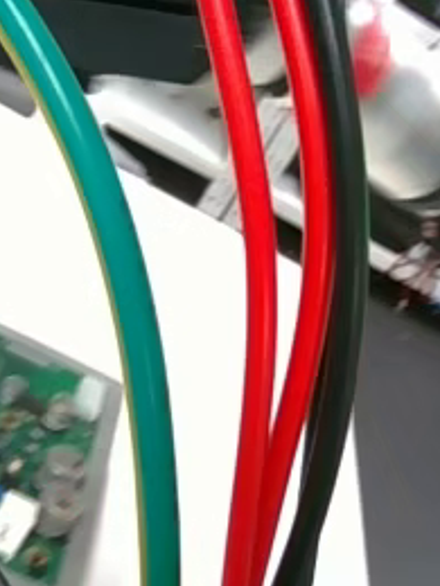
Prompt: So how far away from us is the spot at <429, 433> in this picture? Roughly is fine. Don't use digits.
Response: two hundred forty-nine centimetres

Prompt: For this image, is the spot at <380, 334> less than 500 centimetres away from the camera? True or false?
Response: true

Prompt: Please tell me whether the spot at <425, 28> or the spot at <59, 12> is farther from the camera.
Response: the spot at <425, 28>

